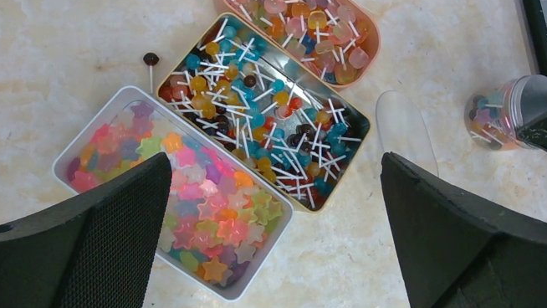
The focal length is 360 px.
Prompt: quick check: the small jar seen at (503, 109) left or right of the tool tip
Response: right

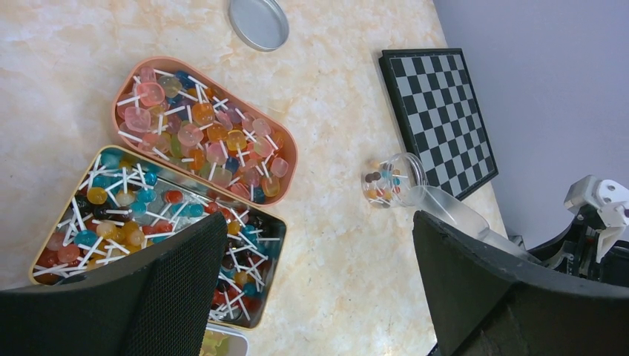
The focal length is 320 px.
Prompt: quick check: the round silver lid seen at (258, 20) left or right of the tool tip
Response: left

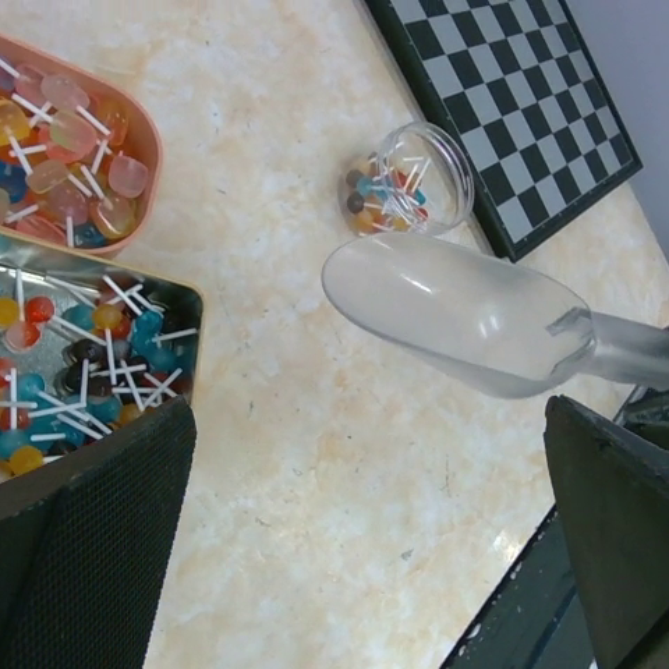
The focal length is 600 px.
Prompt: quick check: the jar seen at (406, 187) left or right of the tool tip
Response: right

